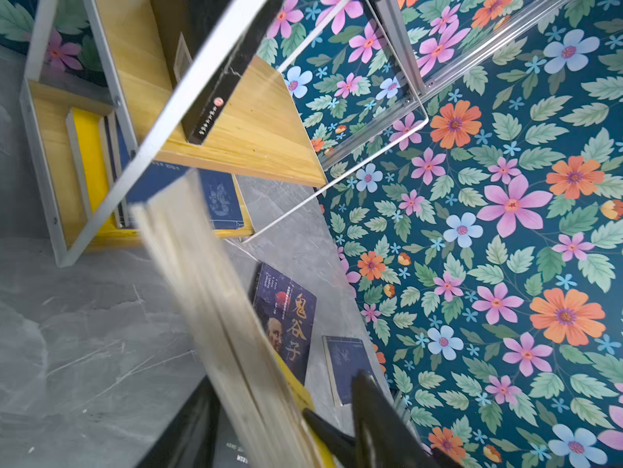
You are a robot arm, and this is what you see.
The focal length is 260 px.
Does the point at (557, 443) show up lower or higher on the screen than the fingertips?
Lower.
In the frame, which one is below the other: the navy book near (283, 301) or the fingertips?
The fingertips.
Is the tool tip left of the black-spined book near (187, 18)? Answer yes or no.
No.
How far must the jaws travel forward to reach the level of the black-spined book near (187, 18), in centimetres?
15.4 centimetres.
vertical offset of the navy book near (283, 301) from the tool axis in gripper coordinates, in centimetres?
24.8 centimetres down.
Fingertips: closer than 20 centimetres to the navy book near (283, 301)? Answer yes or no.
No.
